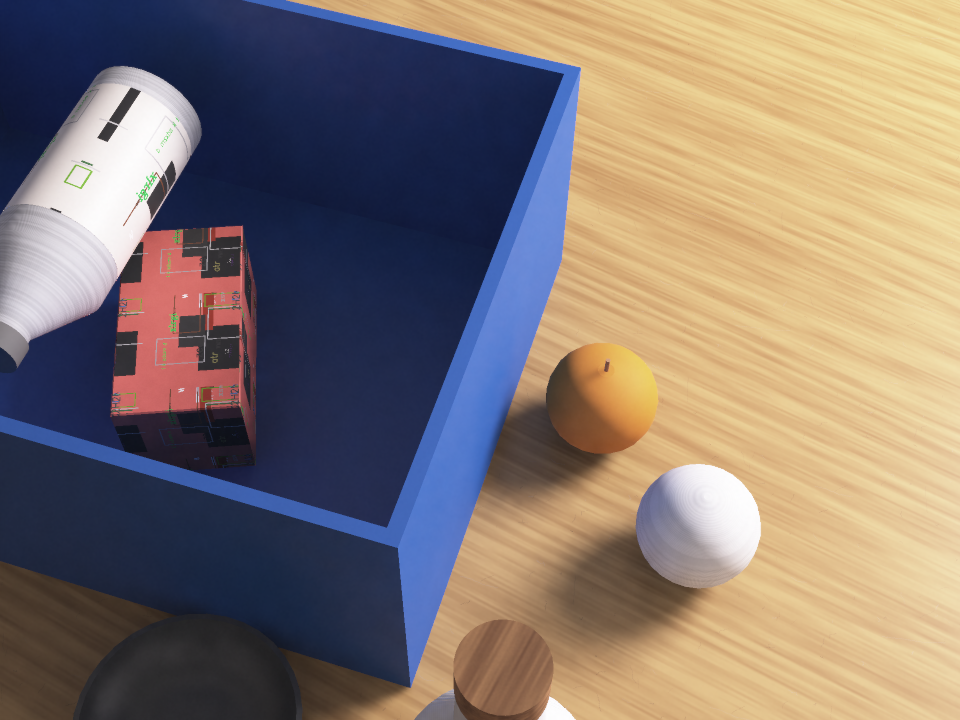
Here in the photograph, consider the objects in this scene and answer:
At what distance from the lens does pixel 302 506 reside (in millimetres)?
574

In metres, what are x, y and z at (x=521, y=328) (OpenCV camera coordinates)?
(0.024, -0.018, 0.762)

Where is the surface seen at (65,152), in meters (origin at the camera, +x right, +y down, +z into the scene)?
(-0.227, -0.113, 0.729)

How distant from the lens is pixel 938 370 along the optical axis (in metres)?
0.820

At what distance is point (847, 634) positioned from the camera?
2.377 feet

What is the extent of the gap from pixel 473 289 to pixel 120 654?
311mm

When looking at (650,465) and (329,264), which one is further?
(329,264)

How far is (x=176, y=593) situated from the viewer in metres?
0.697

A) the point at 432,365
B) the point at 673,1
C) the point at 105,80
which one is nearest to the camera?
the point at 105,80

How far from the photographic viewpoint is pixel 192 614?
0.700 m

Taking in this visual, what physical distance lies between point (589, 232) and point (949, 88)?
0.296 metres

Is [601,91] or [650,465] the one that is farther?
[601,91]

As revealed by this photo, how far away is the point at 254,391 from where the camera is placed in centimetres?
79.3

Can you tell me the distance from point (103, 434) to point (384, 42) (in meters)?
0.281

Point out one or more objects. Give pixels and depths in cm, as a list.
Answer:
- box (187, 350): 73.9 cm

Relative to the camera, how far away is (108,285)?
0.728m

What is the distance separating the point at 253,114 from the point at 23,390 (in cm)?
21.8

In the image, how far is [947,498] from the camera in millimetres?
771
